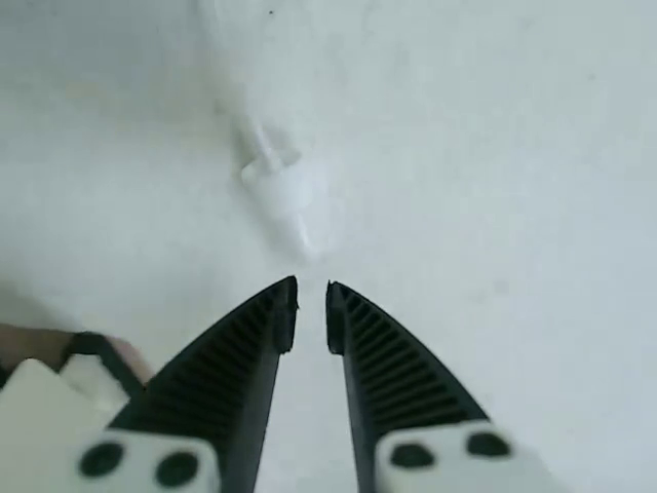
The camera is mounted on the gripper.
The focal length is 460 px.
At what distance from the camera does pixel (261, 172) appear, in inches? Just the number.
7.0
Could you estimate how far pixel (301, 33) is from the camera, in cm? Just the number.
16.3
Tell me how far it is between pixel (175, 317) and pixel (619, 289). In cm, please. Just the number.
20.5
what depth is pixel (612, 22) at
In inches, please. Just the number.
6.7
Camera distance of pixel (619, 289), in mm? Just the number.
221
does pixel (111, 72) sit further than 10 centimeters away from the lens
yes
